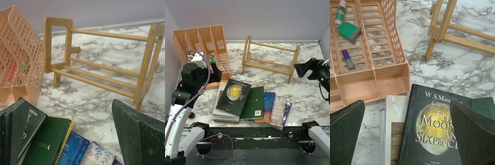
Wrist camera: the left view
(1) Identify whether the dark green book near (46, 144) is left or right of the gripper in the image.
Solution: left
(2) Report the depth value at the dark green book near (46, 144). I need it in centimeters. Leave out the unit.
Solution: 47.1
